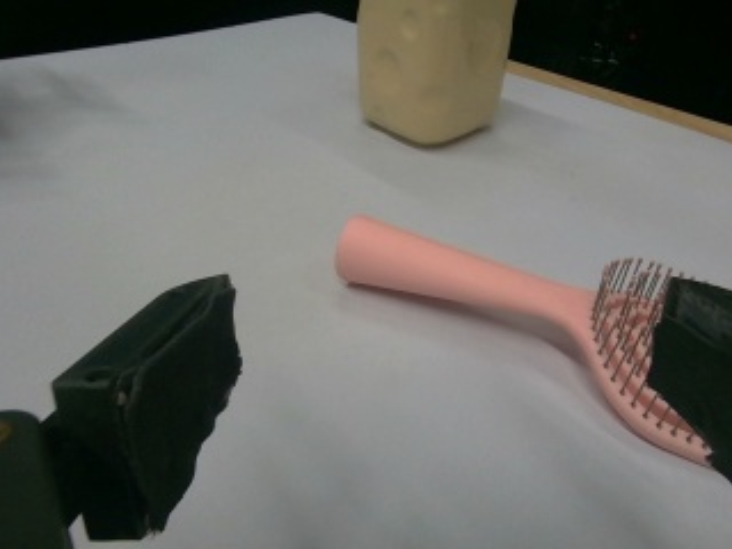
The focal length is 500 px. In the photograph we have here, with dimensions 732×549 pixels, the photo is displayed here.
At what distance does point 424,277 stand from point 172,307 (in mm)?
136

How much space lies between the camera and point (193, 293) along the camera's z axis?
3.30 inches

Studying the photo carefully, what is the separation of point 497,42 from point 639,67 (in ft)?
6.157

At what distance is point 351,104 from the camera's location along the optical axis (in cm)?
40.5

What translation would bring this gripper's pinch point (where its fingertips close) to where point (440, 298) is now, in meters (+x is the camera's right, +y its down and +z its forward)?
(0.019, 0.004, 0.112)

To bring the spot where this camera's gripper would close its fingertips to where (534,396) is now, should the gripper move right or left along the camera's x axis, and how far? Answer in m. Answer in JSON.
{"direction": "right", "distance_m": 0.048}

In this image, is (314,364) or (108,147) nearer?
(314,364)

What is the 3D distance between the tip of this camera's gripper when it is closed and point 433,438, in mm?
76

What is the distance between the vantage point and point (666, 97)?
174.4 cm

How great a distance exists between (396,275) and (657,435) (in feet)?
0.365

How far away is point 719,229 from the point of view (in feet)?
0.874

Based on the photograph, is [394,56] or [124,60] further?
[124,60]

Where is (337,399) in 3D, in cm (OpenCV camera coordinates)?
(-1.0, 4.5, 18.2)

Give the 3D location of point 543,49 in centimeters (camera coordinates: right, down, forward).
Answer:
(57.2, -72.6, 156.5)

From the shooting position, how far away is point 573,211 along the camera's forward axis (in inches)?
11.05

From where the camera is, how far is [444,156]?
0.334 m

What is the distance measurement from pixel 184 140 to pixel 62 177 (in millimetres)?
78

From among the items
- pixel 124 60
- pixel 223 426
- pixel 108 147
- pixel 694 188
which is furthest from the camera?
pixel 124 60

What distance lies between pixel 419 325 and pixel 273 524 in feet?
0.316

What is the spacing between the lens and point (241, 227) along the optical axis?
26.7 cm

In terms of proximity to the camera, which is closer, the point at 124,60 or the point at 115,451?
the point at 115,451

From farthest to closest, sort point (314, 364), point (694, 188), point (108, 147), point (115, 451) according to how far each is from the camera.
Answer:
point (108, 147) > point (694, 188) > point (314, 364) > point (115, 451)

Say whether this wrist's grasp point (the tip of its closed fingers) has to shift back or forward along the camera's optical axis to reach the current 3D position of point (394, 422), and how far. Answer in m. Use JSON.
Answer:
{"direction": "forward", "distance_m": 0.063}

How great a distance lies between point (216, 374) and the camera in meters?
0.083

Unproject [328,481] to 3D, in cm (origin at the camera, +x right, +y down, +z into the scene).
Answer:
(-1.2, 6.6, 15.8)

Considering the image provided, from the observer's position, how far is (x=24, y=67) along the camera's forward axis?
46.6 centimetres

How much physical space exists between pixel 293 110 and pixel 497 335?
26.6 centimetres
